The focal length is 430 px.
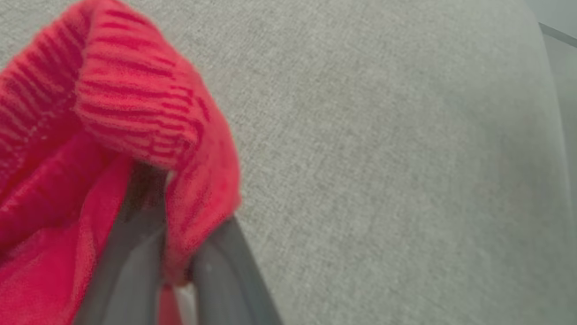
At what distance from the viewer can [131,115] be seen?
82mm

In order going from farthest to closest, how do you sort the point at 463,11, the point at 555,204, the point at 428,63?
the point at 463,11 → the point at 428,63 → the point at 555,204

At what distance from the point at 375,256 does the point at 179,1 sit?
0.476 ft

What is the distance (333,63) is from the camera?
0.23m

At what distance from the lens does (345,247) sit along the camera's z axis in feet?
0.54

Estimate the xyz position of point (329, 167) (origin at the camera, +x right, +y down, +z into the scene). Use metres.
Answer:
(0.015, 0.002, 0.182)

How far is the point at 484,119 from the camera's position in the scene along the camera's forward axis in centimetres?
24.8

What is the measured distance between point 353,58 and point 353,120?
47 mm

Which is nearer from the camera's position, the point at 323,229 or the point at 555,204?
the point at 323,229

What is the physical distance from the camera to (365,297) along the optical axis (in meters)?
0.15

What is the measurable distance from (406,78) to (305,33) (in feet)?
0.19

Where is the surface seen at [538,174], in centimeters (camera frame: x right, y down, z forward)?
(11.7, 0.5, 23.7)

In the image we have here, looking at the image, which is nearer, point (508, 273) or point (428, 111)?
point (508, 273)

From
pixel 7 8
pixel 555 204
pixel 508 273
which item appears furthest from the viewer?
pixel 555 204

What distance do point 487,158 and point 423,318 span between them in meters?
0.10

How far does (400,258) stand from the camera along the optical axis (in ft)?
0.56

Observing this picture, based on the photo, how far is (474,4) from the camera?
1.126 ft

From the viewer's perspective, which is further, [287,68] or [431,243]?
[287,68]

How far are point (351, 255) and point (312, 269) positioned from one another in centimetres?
1.8

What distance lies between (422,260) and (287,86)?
0.09 metres

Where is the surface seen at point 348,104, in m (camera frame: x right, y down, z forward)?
(0.027, -0.027, 0.211)

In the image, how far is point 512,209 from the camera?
0.696 ft

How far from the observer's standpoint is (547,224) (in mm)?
216
